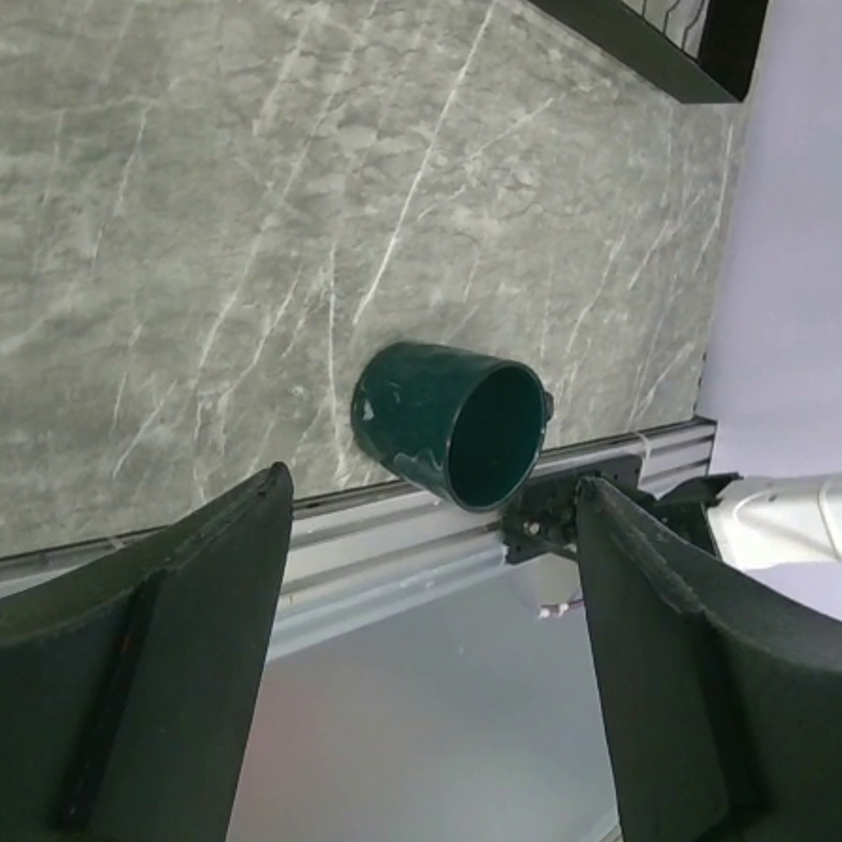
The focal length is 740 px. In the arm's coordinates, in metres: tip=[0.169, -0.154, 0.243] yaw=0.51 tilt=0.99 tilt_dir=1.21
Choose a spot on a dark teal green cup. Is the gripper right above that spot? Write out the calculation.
Dark teal green cup: at (454, 419)
Going straight down, the gripper lands at: (12, 323)
Error right in the image ≈ 0.175 m
Error up in the image ≈ -0.067 m
Image right, in the arm's axes = (cos(yaw), sin(yaw)) = (cos(0.51), sin(0.51)) = (0.873, 0.488)
Image up, in the arm's axes = (-sin(yaw), cos(yaw)) = (-0.488, 0.873)
Move = error right · image right + error up · image up = 0.175 · (0.873, 0.488) + (-0.067) · (-0.488, 0.873) = (0.185, 0.027) m
Goal = tip + move = (0.169, -0.154) + (0.185, 0.027) = (0.354, -0.127) m
Length of the move = √(0.185² + 0.027²) = 0.187 m
Lined up (within 0.02 m)? 0.187 ≥ 0.02, so no
